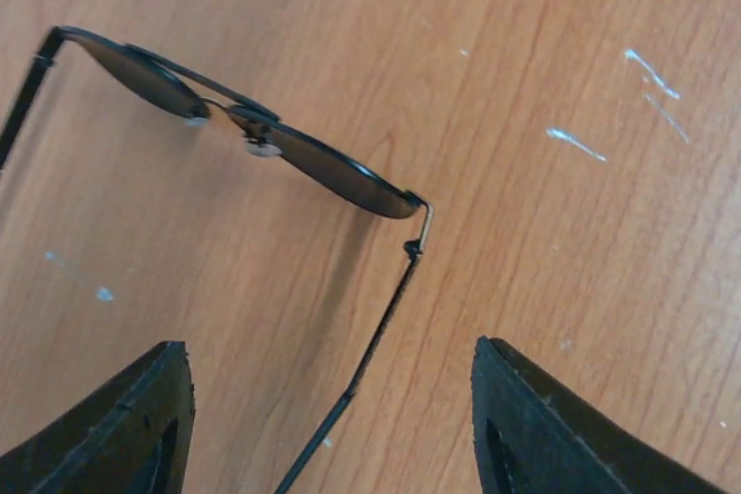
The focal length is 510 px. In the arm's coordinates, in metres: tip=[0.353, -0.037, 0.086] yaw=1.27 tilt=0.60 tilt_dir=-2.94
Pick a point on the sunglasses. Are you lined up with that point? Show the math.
Sunglasses: pixel (256, 128)
Spot straight below the gripper: (406, 311)
Offset right in the picture ≈ -0.032 m
Offset up in the picture ≈ 0.055 m
Picture right, in the arm's axes = (cos(yaw), sin(yaw)) = (cos(1.27), sin(1.27)) = (0.296, 0.955)
Picture up, in the arm's axes = (-sin(yaw), cos(yaw)) = (-0.955, 0.296)
Move = offset right · picture right + offset up · picture up = -0.032 · (0.296, 0.955) + 0.055 · (-0.955, 0.296) = (-0.062, -0.014) m
Goal = tip + move = (0.353, -0.037) + (-0.062, -0.014) = (0.291, -0.051) m
Distance to move = √((-0.062)² + (-0.014)²) = 0.064 m
Lined up (within 0.02 m)? 0.064 ≥ 0.02, so no
